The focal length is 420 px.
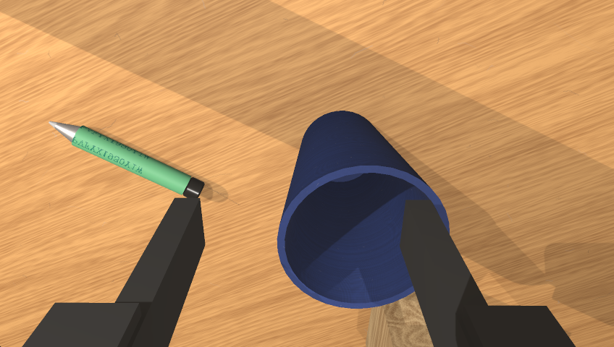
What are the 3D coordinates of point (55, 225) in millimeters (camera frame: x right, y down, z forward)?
(-165, 34, 275)

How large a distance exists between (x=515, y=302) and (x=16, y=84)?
14.12 inches

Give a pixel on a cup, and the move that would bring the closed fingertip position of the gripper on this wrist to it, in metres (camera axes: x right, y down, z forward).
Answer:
(349, 215), offset (0.025, 0.006, 0.083)

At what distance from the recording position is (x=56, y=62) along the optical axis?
230mm

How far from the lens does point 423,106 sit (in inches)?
9.64

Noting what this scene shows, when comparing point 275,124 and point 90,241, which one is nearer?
point 275,124

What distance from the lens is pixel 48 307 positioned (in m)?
0.305

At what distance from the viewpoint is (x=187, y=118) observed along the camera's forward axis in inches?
9.65

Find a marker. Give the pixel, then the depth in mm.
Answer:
[130, 160], 243 mm

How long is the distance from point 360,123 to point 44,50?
0.575 ft

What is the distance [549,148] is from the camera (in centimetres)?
25.8

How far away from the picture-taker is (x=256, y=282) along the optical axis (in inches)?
11.78

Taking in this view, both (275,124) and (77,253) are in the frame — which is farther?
(77,253)

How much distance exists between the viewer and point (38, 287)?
29.7 centimetres

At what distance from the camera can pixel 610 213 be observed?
280 mm

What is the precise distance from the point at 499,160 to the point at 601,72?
0.236 ft

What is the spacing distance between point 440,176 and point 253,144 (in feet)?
0.390

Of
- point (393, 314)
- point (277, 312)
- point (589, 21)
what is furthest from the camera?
point (277, 312)

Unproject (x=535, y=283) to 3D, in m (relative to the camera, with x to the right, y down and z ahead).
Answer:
(0.166, 0.080, 0.305)
